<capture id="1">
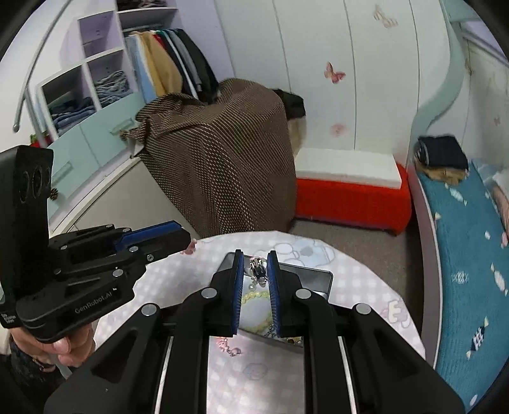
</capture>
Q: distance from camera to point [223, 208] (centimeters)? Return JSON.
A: {"answer_cm": 71.1}
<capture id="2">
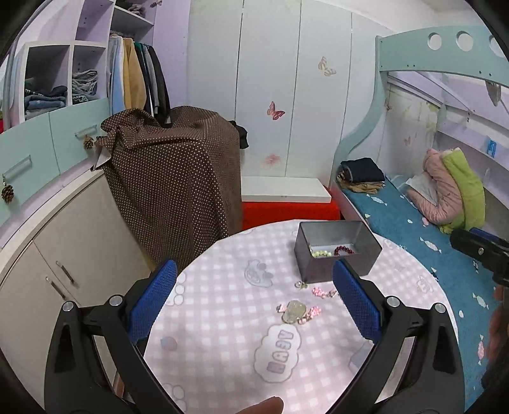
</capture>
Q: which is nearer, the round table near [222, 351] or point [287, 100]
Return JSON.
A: {"answer": "round table near [222, 351]"}
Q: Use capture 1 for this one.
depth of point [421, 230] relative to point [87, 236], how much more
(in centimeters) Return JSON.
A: {"answer_cm": 56.5}
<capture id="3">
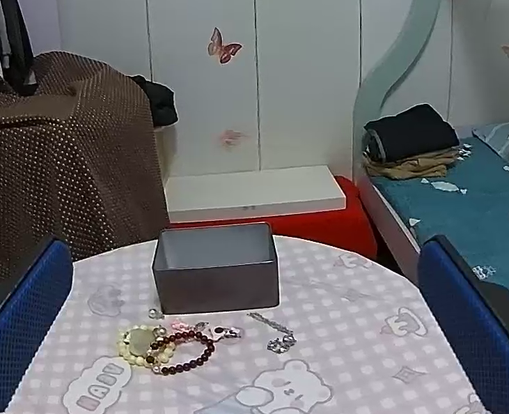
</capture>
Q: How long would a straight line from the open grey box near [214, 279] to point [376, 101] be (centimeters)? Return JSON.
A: {"answer_cm": 130.3}
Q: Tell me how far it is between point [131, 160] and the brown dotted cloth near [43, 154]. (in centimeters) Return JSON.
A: {"answer_cm": 29.8}
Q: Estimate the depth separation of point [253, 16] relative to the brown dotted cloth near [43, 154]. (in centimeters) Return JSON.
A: {"answer_cm": 60.4}
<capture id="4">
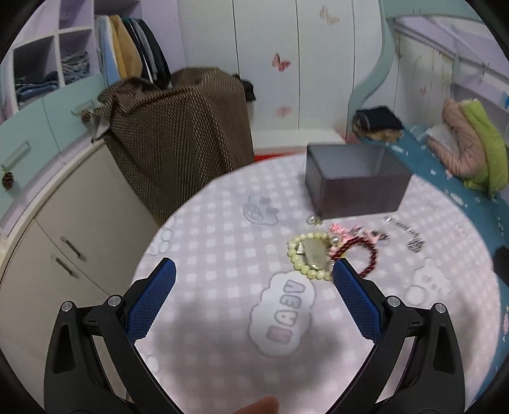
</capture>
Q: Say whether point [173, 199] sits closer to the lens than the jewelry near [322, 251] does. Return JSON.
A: {"answer": false}
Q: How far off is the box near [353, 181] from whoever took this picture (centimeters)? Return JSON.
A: {"answer_cm": 21.2}
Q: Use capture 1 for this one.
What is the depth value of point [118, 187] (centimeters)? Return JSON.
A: {"answer_cm": 69.2}
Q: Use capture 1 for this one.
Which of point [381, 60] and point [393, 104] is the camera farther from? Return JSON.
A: {"answer": "point [393, 104]"}
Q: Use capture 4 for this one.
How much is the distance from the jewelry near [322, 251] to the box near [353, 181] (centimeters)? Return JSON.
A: {"answer_cm": 9.1}
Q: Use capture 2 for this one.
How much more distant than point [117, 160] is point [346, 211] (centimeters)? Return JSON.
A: {"answer_cm": 59.4}
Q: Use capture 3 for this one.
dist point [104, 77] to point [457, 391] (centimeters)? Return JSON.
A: {"answer_cm": 111.2}
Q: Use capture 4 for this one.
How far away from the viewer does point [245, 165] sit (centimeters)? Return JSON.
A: {"answer_cm": 91.8}
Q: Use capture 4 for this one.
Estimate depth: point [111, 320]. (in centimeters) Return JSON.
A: {"answer_cm": 4.8}
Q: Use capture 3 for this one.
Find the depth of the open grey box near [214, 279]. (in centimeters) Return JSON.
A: {"answer_cm": 48.9}
